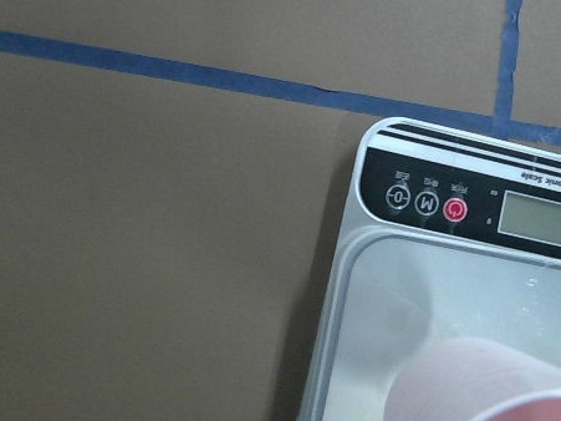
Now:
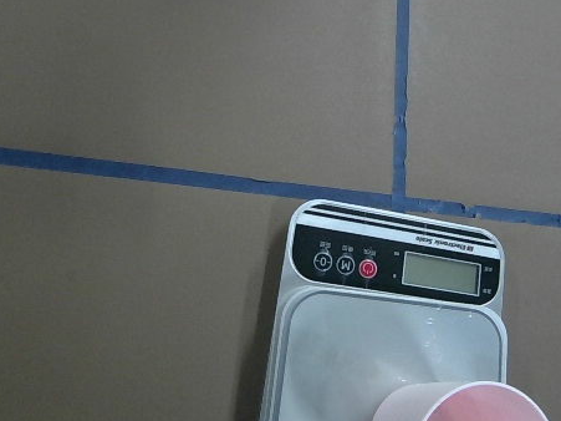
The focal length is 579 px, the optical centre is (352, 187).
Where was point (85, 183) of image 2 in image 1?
[113, 81]
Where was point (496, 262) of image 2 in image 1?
out of view
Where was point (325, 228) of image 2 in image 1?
[404, 155]
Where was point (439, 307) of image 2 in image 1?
[545, 265]
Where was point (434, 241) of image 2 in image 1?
[545, 179]
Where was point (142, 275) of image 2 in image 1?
[177, 198]
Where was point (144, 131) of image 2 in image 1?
[186, 19]
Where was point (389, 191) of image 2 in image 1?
[490, 111]
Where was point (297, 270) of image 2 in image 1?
[365, 206]
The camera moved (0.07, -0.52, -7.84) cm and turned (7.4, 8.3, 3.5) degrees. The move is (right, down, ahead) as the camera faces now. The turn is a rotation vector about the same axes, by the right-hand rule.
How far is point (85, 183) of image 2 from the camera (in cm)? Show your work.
Same point in image 1: (113, 81)
Lens distortion: small
Without the rotation = (113, 81) rotated by (-7.4, -8.3, -3.5) degrees = (8, 170)
Parallax in x = 8 - 85 = -77 px
Pixels from centre = 8 - 352 = -344 px
Depth = (focal length * move right - pixels from centre * move ahead) / parallax = (579 * 0.07 - (-344) * (-7.84)) / (-77) = (40.53 - 2696.96) / (-77) = -2656.43 / (-77) = 34.5 cm
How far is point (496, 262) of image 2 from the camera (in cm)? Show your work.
Same point in image 1: out of view, so can't triangulate
Depth: about 38.9 cm
